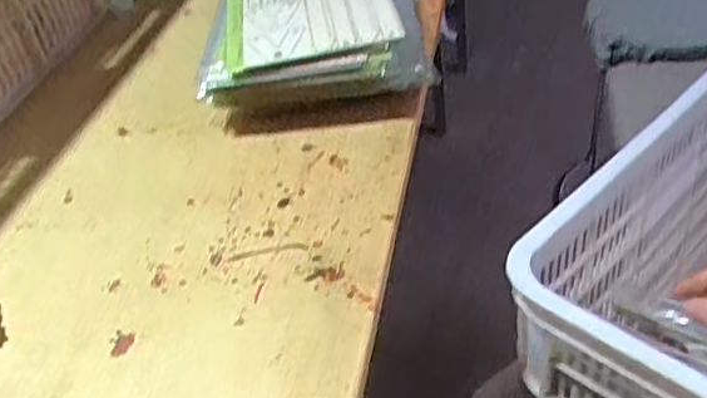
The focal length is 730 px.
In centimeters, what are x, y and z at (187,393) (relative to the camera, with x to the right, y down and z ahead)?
(-9.1, 10.7, 40.7)

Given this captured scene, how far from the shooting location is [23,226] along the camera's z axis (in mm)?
547

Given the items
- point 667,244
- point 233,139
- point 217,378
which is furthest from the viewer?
point 667,244

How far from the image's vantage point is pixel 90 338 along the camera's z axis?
0.45 meters

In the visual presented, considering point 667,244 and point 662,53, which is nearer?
point 667,244

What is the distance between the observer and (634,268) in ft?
2.66

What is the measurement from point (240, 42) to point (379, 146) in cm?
14.9

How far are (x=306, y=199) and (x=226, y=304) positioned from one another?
106 millimetres

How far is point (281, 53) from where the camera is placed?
0.58 m

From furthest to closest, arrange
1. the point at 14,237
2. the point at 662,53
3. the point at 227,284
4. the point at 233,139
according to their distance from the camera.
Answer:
the point at 662,53 → the point at 233,139 → the point at 14,237 → the point at 227,284

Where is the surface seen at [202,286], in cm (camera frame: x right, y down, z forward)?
(-9.6, 5.6, 47.1)

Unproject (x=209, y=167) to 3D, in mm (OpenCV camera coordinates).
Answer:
(-112, -25, 573)

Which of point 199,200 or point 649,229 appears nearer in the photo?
point 199,200

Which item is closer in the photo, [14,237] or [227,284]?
[227,284]

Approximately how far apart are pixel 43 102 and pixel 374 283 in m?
0.42

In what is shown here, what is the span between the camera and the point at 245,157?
577 millimetres

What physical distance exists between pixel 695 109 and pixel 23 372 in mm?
681

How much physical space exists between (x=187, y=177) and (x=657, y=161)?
0.47 meters

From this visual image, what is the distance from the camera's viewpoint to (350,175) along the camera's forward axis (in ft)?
1.80

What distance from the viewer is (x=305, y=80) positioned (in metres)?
0.58

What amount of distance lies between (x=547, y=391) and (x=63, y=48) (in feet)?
1.89

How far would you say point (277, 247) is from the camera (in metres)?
0.49

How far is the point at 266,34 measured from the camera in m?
0.60
